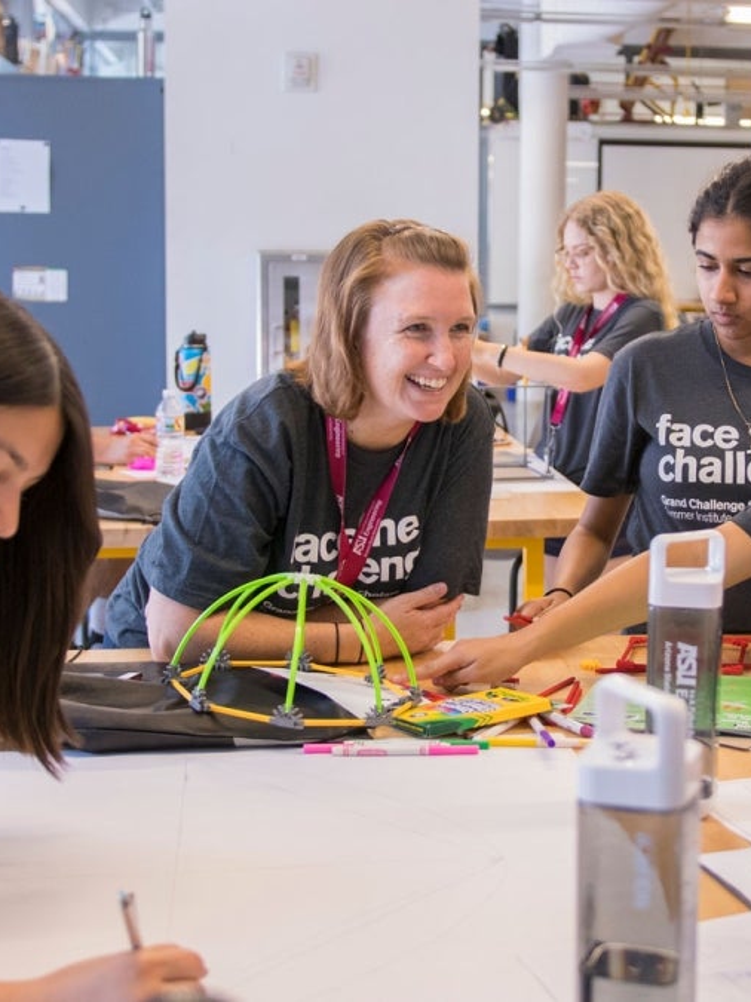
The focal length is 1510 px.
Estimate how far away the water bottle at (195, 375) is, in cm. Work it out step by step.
Edge pixels: (194, 330), (194, 433)
True size across the view ≈ 34.0 cm
Size in pixels = 433 − 330 = 103 px
Depth = focal length × true size / size in pixels = 1510 × 34.0 / 103 = 498.4 cm
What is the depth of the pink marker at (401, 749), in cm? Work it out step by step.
Edge pixels: (302, 750), (479, 748)
True size across the view ≈ 21.7 cm
Size in pixels = √((479 − 302)² + (750 − 748)²) = 177 px
Depth = focal length × true size / size in pixels = 1510 × 21.7 / 177 = 185.1 cm
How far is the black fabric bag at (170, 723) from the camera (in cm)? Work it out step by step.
Edge pixels: (62, 714), (355, 716)
True size across the view ≈ 36.6 cm
Size in pixels = √((355 − 62)² + (716 − 714)²) = 293 px
Depth = focal length × true size / size in pixels = 1510 × 36.6 / 293 = 188.6 cm
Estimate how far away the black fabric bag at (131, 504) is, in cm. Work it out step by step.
Edge pixels: (96, 481), (173, 489)
True size across the view ≈ 19.4 cm
Size in pixels = √((173 − 96)² + (489 − 481)²) = 77 px
Depth = focal length × true size / size in pixels = 1510 × 19.4 / 77 = 380.4 cm
